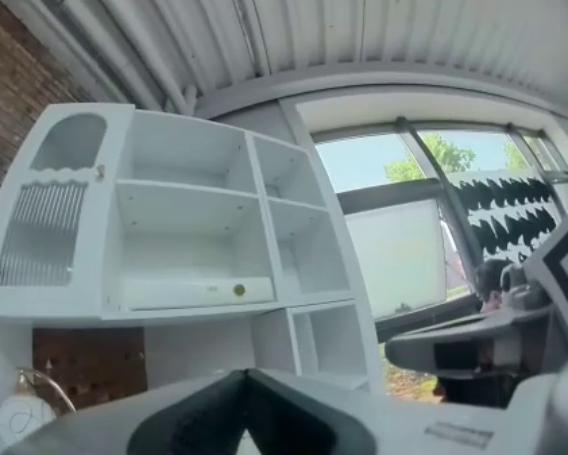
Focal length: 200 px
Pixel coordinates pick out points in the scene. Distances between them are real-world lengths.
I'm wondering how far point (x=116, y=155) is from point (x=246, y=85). 1.33 meters
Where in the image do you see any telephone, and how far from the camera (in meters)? This photo doesn't show any telephone.
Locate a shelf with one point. (x=184, y=226)
